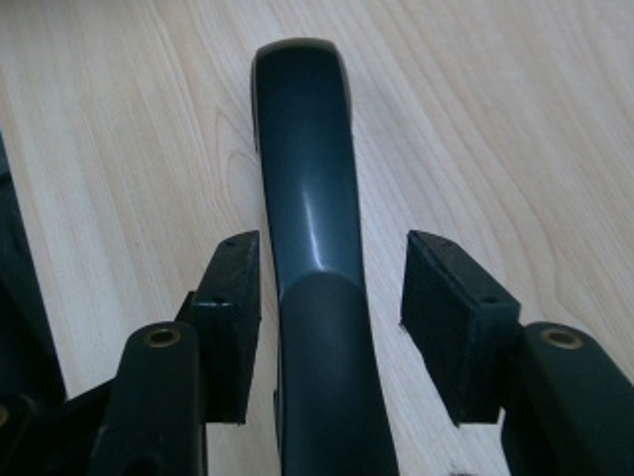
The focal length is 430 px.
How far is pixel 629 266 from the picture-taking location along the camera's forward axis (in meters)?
0.229

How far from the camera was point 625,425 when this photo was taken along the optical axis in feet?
0.173

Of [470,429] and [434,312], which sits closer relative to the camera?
[434,312]

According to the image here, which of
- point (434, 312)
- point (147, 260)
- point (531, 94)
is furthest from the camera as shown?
point (531, 94)

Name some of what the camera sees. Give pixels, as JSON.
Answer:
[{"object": "stapler", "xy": [314, 229]}]

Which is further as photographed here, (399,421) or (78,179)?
(78,179)

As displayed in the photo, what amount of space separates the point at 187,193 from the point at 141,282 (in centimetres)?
5.5

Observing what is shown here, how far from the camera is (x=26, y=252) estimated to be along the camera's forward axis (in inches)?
11.86

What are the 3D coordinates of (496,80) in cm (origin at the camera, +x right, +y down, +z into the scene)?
(10.5, -9.2, 25.7)

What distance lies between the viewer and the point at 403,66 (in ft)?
0.854

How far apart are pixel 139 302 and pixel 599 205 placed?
25.2 cm

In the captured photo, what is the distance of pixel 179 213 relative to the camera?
23.9 cm

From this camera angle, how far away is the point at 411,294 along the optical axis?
100 mm

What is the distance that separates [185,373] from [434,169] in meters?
0.210

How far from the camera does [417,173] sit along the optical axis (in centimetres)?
24.3

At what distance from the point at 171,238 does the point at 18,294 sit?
144 mm

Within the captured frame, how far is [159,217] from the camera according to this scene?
0.238 m

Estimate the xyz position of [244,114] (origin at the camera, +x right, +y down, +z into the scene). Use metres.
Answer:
(-0.043, -0.074, 0.254)
